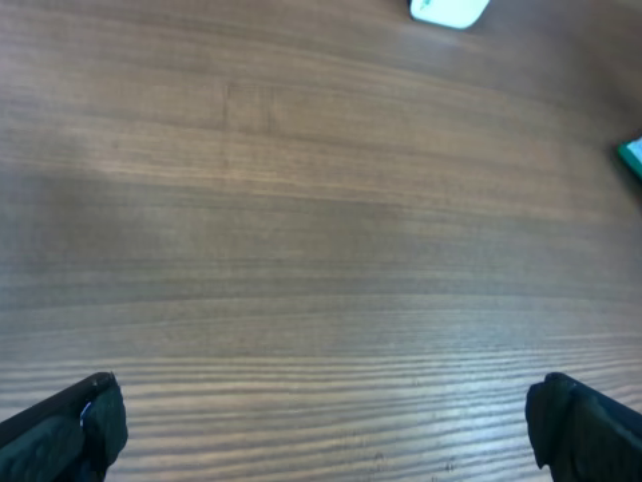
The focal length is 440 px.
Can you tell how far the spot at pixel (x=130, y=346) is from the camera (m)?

0.262

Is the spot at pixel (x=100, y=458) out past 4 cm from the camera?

yes

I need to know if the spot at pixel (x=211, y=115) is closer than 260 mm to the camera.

no

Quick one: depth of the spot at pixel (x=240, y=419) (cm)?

26.9

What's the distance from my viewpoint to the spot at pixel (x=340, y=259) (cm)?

33.3

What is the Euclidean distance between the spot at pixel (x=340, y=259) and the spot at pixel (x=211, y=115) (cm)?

14.9

